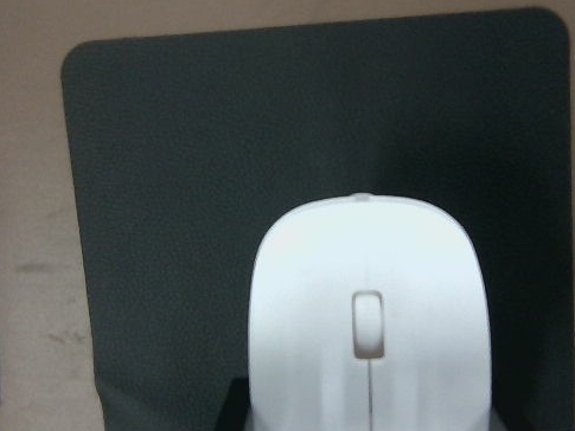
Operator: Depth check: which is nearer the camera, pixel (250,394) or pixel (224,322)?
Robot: Pixel (250,394).
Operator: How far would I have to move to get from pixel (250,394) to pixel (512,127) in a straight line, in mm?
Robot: Approximately 114 millimeters.
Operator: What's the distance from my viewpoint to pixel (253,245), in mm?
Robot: Approximately 187 millimeters.
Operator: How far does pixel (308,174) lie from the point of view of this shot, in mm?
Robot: Approximately 181 millimeters.
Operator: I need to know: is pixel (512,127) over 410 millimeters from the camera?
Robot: No.
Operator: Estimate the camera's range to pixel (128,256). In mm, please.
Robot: Approximately 193 millimeters.
